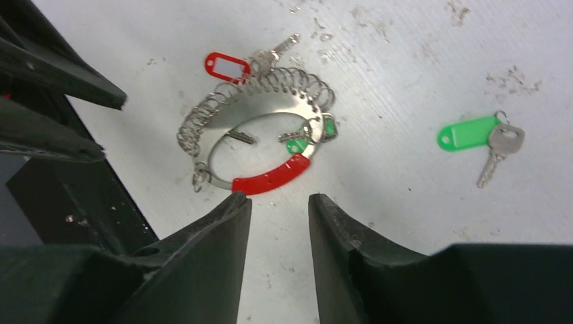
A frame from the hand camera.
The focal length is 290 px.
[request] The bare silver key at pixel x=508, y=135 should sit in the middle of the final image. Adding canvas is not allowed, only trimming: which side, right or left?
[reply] Left.
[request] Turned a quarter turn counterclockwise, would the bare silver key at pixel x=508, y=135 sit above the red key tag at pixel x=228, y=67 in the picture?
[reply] Yes.
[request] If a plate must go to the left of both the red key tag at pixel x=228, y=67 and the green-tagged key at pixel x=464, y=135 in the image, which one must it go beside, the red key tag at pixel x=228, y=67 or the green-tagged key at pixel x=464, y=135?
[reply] The red key tag.
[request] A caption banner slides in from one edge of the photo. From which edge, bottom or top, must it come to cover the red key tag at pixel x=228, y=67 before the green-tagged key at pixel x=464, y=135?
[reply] Top.
